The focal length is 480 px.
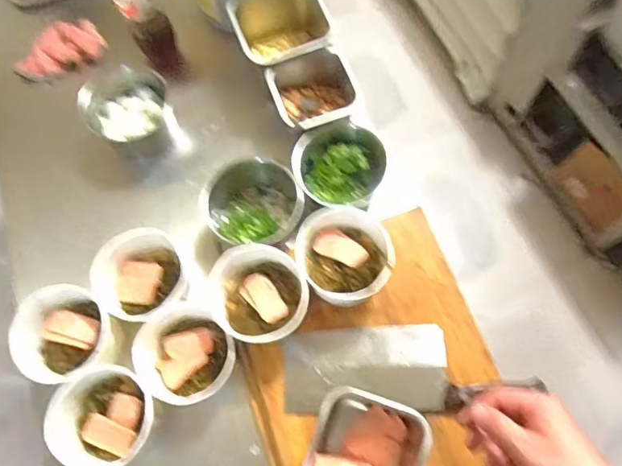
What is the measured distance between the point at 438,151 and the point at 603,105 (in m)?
0.530

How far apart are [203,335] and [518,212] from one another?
4.210ft

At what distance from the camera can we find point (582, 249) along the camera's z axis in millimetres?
1514

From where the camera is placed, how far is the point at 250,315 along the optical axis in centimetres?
62.4

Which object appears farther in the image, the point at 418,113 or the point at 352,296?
the point at 418,113

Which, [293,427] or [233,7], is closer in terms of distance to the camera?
[293,427]

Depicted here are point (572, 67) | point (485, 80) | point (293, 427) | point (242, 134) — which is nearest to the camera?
point (293, 427)

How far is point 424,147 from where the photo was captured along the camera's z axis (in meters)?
1.719

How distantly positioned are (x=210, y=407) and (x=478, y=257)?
1.248 m

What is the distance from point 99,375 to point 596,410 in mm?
1434

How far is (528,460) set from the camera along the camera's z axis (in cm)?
40.0

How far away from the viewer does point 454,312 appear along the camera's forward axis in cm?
64.5

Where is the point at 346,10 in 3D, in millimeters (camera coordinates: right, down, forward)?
(124, -779, 1718)

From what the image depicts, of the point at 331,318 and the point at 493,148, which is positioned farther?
the point at 493,148

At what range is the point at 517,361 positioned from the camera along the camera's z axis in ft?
5.134

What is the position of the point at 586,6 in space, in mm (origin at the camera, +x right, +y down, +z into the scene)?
(668, -548, 1173)

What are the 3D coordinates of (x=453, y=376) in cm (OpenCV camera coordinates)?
(18.4, 18.6, 61.1)

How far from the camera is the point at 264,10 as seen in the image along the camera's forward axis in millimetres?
819

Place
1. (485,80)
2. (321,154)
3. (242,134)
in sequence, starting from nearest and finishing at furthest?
(321,154), (242,134), (485,80)

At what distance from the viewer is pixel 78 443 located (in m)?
0.570

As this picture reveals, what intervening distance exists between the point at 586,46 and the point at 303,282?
1.106 meters

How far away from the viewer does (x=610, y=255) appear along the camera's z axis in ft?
4.762

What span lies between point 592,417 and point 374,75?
4.342 ft
